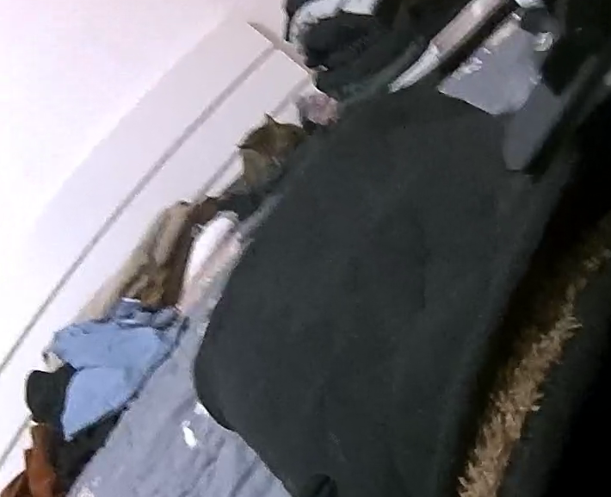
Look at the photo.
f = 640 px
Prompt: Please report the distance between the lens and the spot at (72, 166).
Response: Approx. 6.3 feet

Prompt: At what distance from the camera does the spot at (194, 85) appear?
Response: Approx. 6.6 feet

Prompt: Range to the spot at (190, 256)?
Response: Approx. 5.7 feet

